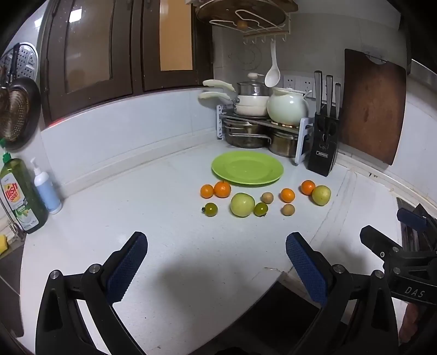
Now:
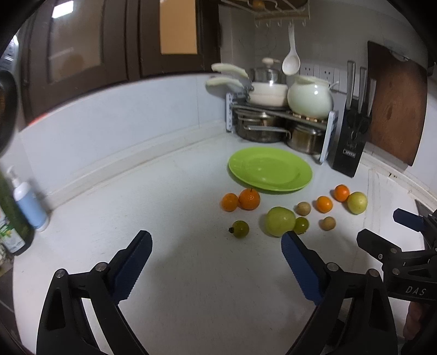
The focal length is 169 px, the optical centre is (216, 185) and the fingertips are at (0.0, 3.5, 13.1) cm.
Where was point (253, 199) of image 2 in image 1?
[224, 189]
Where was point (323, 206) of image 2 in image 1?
[285, 196]
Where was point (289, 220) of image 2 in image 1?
[248, 203]
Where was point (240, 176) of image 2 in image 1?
[219, 173]
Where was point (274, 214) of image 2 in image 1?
[236, 198]
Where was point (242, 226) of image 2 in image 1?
[211, 206]
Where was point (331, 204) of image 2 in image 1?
[293, 195]
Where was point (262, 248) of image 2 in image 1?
[227, 224]
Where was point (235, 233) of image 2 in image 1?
[206, 212]
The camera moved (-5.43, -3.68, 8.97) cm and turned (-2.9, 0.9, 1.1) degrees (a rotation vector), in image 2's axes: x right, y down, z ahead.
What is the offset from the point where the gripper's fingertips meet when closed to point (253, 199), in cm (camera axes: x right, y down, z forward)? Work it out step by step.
In image 1: (224, 189)
Lens distortion: small
With the camera's turn undone = (224, 189) rotated by (2.9, -0.9, -1.1) degrees = (221, 180)
Parallax in x = 221 - 253 = -32 px
Pixels from centre = 221 - 216 = 5 px
Depth = (focal length × move right - pixels from centre × move ahead) / parallax = (169 × (-5.43) - 5 × 8.97) / (-32) = (-917.67 - 44.85) / (-32) = -962.52 / (-32) = 30.1 cm
Right of the camera = (x - centre x) × depth / focal length = (253 - 216) × 30.1 / 169 = 6.6 cm
Down from the camera = (y - centre y) × depth / focal length = (199 - 185) × 30.1 / 169 = 2.5 cm
Offset = (right, down, depth) - fingertips = (6.6, 2.5, 30.1) - (0.0, 3.5, 13.1) = (6.6, -1.0, 17.0) cm
Is that point where the fingertips would close? no
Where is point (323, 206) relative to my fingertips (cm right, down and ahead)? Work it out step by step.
In image 1: (285, 196)
Lens distortion: too large to triangulate
Estimated depth ≈ 28.0 cm
Right of the camera ≈ 20.8 cm
Down from the camera ≈ 4.2 cm
Offset = (right, down, depth) - fingertips = (20.8, 4.2, 28.0) - (0.0, 3.5, 13.1) = (20.8, 0.7, 14.9) cm
Is that point where the fingertips would close? no
